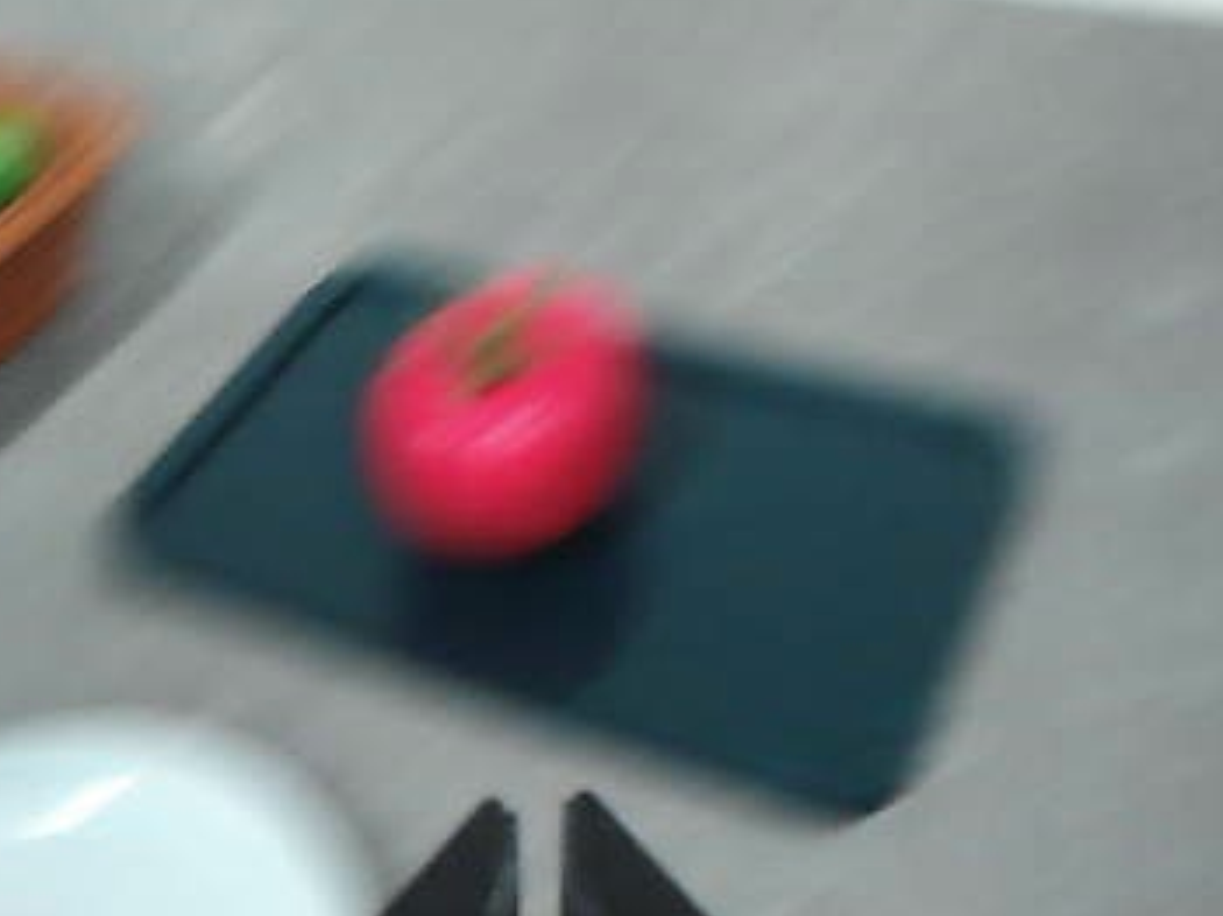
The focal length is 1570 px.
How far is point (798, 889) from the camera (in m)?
0.404
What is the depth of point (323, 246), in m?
0.621
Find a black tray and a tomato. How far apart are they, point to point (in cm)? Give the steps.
Black tray: at (763, 613), depth ≈ 46.3 cm
Tomato: at (508, 407), depth ≈ 44.7 cm
Offset in the image plane ≈ 9.6 cm
Depth offset = 46.3 - 44.7 = 1.6 cm
Straight-line distance = √(offset in the image plane² + depth offset²) = √(9.6² + 1.6²) = 9.7 cm
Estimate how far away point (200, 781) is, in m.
0.427
